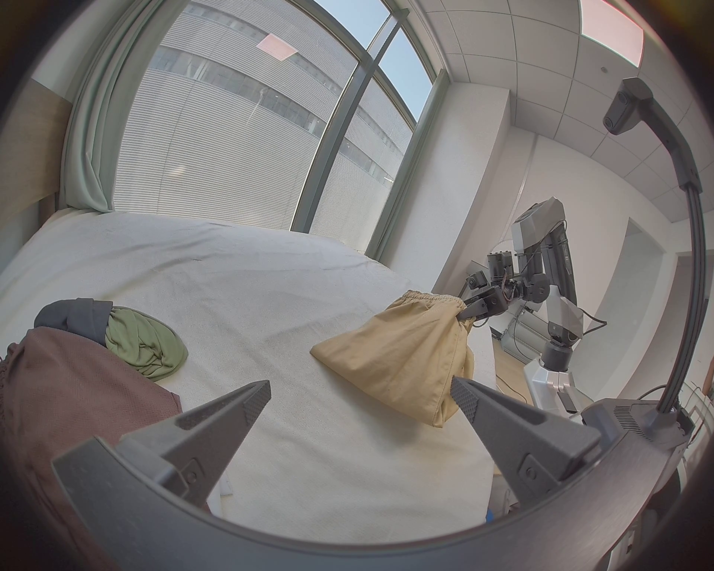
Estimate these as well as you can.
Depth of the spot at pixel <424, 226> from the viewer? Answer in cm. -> 204.4
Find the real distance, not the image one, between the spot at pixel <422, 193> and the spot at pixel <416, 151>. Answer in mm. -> 490
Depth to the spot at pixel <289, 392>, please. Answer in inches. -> 10.1
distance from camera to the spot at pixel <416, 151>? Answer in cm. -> 183.4
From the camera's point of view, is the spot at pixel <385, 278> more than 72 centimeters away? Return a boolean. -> true
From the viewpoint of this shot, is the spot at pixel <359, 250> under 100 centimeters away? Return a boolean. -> false
